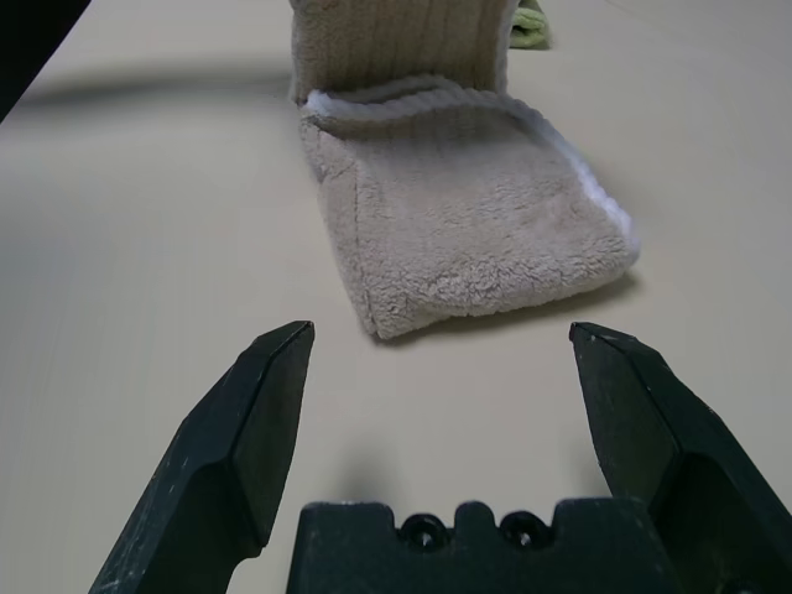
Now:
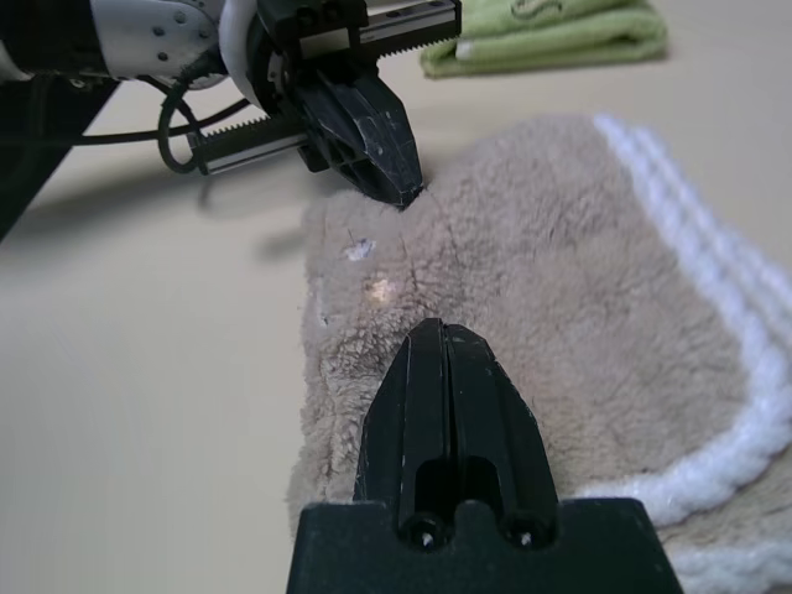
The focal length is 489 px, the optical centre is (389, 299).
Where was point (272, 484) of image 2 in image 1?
[268, 261]
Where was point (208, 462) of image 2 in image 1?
[221, 251]
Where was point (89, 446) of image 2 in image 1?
[128, 242]
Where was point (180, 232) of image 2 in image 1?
[168, 124]
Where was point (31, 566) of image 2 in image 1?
[106, 297]
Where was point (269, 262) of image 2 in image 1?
[247, 148]
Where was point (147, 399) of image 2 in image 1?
[167, 219]
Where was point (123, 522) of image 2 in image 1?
[166, 278]
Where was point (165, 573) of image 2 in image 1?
[202, 299]
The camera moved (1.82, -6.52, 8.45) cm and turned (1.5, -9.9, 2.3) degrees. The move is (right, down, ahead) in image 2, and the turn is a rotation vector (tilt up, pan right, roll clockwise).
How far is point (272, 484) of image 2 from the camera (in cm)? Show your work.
Match in image 1: (268, 261)
Lens distortion: small
Without the rotation = (268, 261) rotated by (-1.5, 9.9, -2.3) degrees = (354, 278)
Disparity in y = 278 − 484 = -206 px
Pixels from centre = 278 − 299 = -21 px
Depth = (focal length × move down − pixels from centre × move ahead) ÷ disparity = (489 × (-6.52) − (-21) × 8.45) ÷ (-206) = (-3188.28 − (-177.45)) ÷ (-206) = -3010.83 ÷ (-206) = 14.6 cm
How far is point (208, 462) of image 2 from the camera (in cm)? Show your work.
Match in image 1: (221, 251)
Lens distortion: small
Without the rotation = (221, 251) rotated by (-1.5, 9.9, -2.3) degrees = (310, 271)
Disparity in y = 271 − 462 = -191 px
Pixels from centre = 271 − 299 = -28 px
Depth = (focal length × move down − pixels from centre × move ahead) ÷ disparity = (489 × (-6.52) − (-28) × 8.45) ÷ (-191) = (-3188.28 − (-236.6)) ÷ (-191) = -2951.68 ÷ (-191) = 15.5 cm
